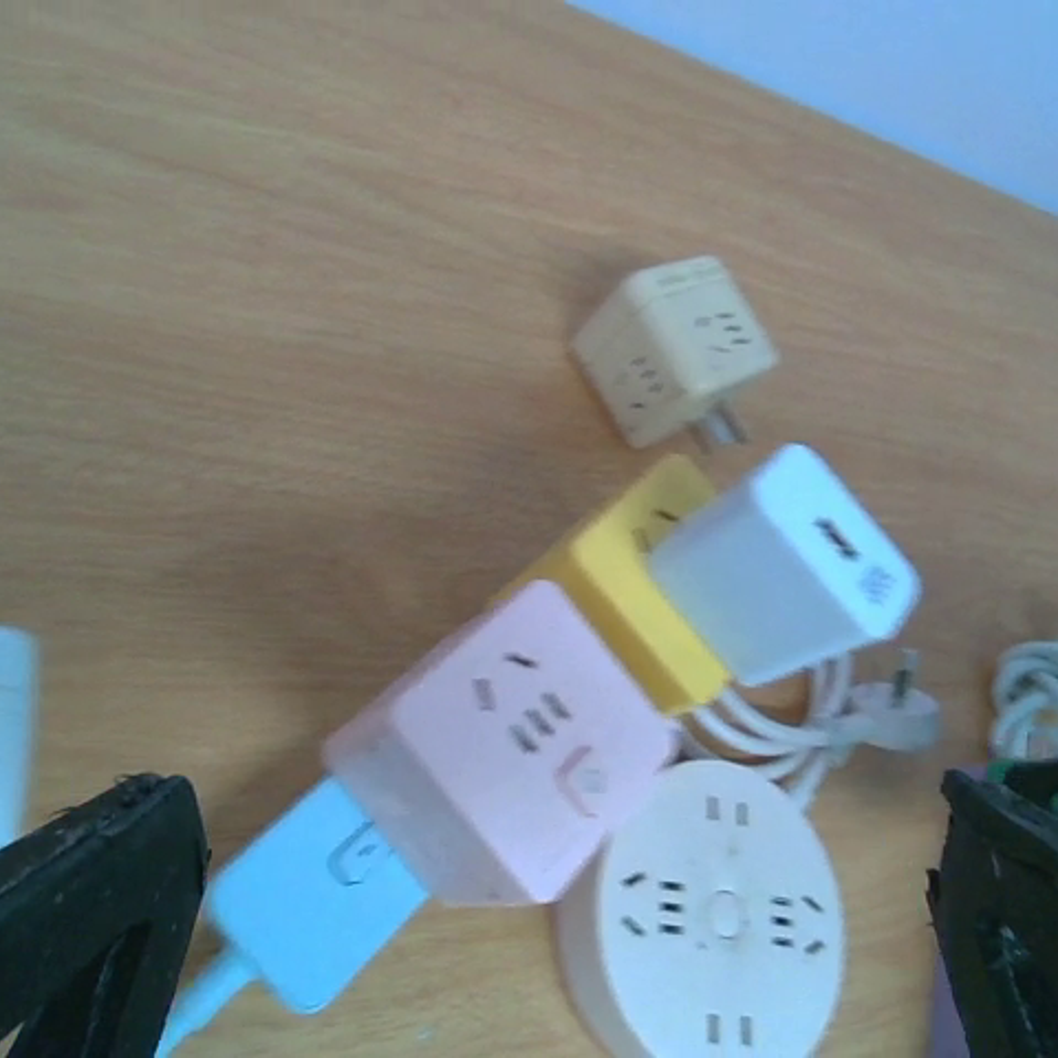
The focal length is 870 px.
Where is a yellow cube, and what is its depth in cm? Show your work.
Position in the image: (620, 563)
Edges: (588, 521), (725, 682)
Span in pixels = √((725 − 588)² + (682 − 521)²) = 211 px
True span ≈ 5.9 cm
Distance = focal length × true span ÷ span in pixels = 870 × 5.9 ÷ 211 = 24.3 cm
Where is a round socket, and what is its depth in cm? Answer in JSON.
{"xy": [717, 937], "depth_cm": 27.5}
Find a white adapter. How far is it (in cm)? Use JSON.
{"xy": [785, 563], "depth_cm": 20.8}
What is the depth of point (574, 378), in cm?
37.9
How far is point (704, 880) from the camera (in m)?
0.281
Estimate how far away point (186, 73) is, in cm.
34.2
